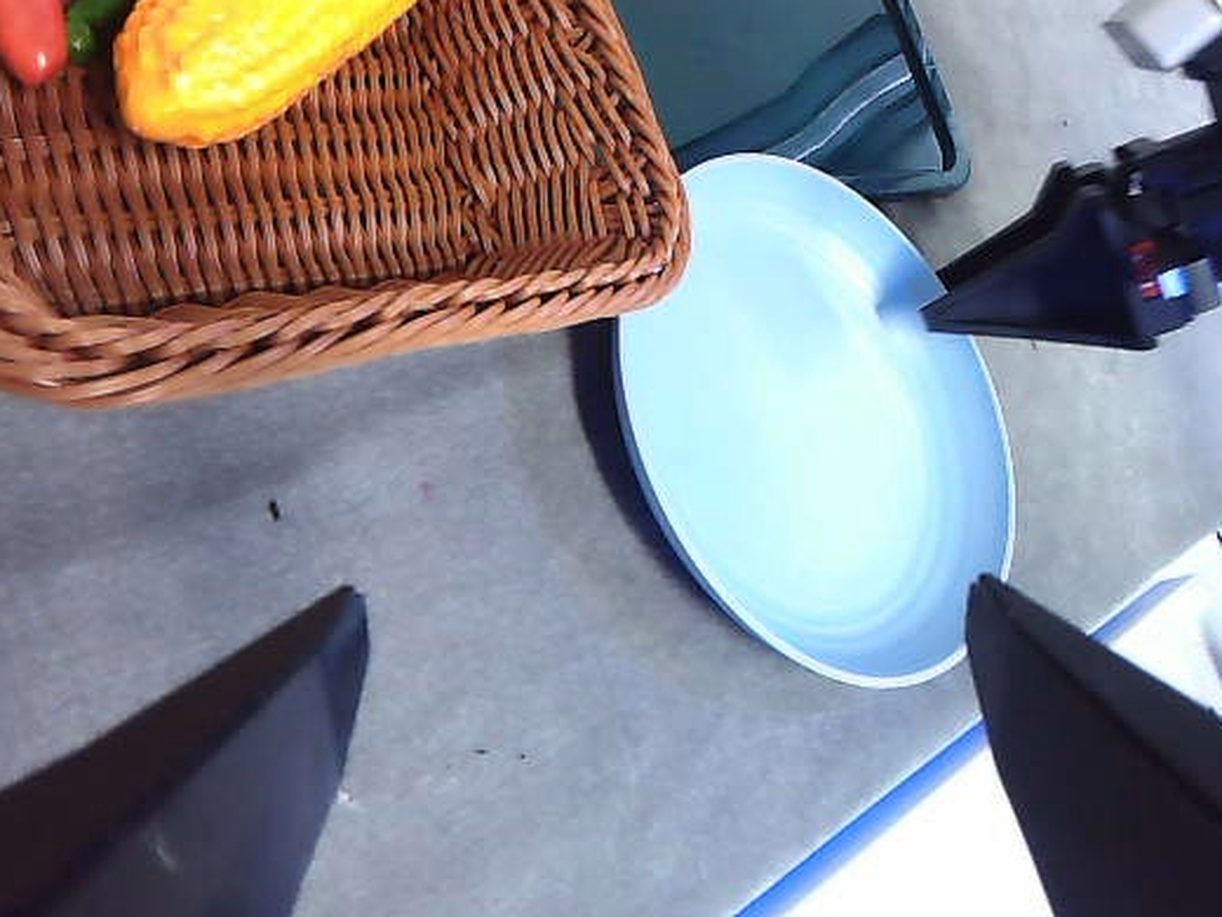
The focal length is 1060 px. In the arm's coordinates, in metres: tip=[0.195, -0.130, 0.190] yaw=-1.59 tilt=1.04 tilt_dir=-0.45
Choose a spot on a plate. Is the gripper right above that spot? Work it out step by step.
Plate: pixel (818, 440)
Spot straight below the gripper: (236, 812)
Error right in the image ≈ 0.189 m
Error up in the image ≈ 0.145 m
Image right, in the arm's axes = (cos(yaw), sin(yaw)) = (cos(-1.59), sin(-1.59)) = (-0.019, -1.000)
Image up, in the arm's axes = (-sin(yaw), cos(yaw)) = (1.000, -0.019)
Move = error right · image right + error up · image up = 0.189 · (-0.019, -1.000) + 0.145 · (1.000, -0.019) = (0.141, -0.192) m
New position = tip + move = (0.195, -0.130) + (0.141, -0.192) = (0.336, -0.322) m
Length of the move = √(0.141² + (-0.192)²) = 0.238 m
Lined up (within 0.02 m)? 0.238 ≥ 0.02, so no
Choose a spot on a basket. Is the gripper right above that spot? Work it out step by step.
Basket: pixel (473, 186)
Spot straight below the gripper: (236, 812)
Error right in the image ≈ 0.029 m
Error up in the image ≈ 0.179 m
Image right, in the arm's axes = (cos(yaw), sin(yaw)) = (cos(-1.59), sin(-1.59)) = (-0.019, -1.000)
Image up, in the arm's axes = (-sin(yaw), cos(yaw)) = (1.000, -0.019)
Move = error right · image right + error up · image up = 0.029 · (-0.019, -1.000) + 0.179 · (1.000, -0.019) = (0.178, -0.032) m
New position = tip + move = (0.195, -0.130) + (0.178, -0.032) = (0.373, -0.162) m
Length of the move = √(0.178² + (-0.032)²) = 0.181 m
Lined up (within 0.02 m)? 0.181 ≥ 0.02, so no
